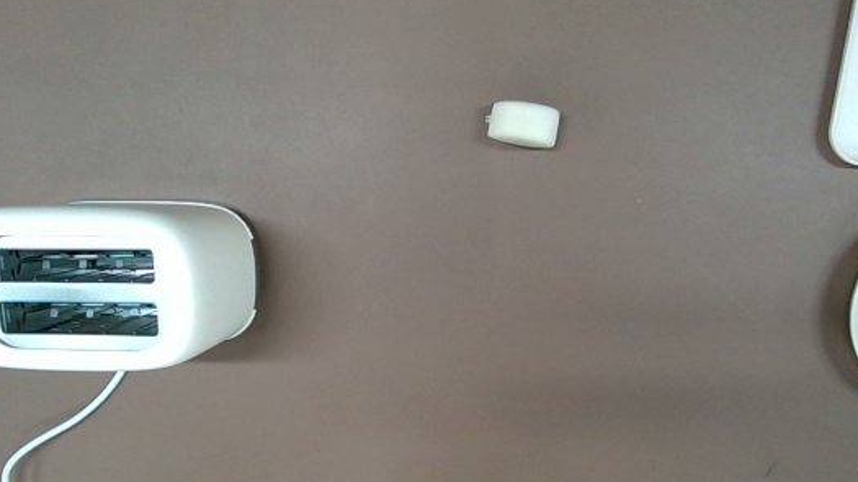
Query: If I drag the toaster straight away from the bun, which way does it move in the image, left or right?
Result: left
Query: Measuring each object's horizontal distance from the right edge of the image, which is closer, the toaster or the bun?
Result: the bun
Query: If told to leave out the wider object, which of the toaster or the bun would you keep?
Result: the bun
Query: Would a line sliding down from the top of the photo reach the bun before the toaster?
Result: yes
